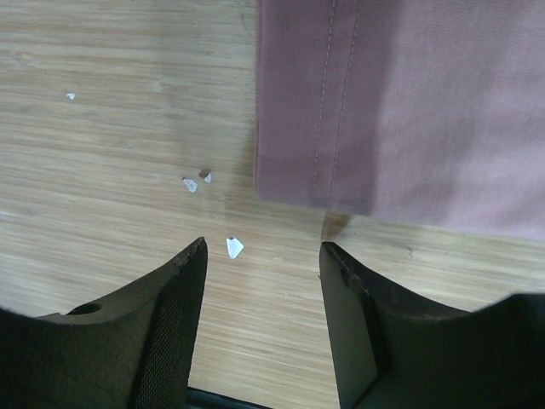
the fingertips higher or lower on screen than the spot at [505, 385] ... higher
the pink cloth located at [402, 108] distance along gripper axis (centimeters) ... 1
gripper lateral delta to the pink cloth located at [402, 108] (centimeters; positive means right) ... +5
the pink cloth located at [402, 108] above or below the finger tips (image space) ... above
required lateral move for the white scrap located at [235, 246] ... left
